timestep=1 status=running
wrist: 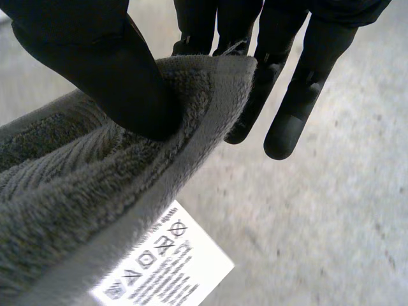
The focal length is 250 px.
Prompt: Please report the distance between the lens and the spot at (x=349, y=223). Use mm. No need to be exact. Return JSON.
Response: {"estimate_mm": 599}

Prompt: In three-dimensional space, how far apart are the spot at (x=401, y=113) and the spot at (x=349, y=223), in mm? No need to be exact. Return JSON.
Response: {"estimate_mm": 380}

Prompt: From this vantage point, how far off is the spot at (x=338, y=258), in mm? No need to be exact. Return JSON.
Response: {"estimate_mm": 570}

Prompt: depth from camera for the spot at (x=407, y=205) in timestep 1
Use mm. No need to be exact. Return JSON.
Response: {"estimate_mm": 627}

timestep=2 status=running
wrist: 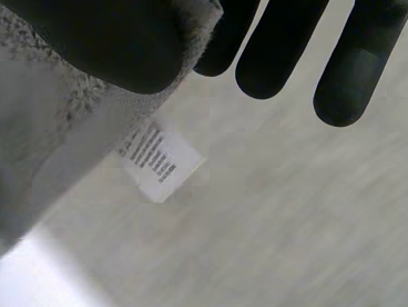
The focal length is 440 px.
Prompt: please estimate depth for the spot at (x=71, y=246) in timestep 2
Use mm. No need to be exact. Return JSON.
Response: {"estimate_mm": 546}

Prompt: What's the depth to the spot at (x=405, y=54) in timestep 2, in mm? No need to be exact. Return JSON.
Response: {"estimate_mm": 519}

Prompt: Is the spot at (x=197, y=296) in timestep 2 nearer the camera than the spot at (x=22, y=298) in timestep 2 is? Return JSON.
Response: {"estimate": false}

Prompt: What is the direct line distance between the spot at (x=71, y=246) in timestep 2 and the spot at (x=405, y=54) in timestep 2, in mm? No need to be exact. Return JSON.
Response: {"estimate_mm": 468}

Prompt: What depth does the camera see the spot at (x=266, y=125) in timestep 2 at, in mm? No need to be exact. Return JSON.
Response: {"estimate_mm": 541}

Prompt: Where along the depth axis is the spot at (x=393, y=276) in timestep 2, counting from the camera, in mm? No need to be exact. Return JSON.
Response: {"estimate_mm": 582}

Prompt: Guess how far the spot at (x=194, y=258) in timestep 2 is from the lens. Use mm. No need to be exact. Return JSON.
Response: {"estimate_mm": 569}

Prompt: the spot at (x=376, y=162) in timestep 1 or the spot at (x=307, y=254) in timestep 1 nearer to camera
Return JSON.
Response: {"estimate": "spot at (x=307, y=254) in timestep 1"}

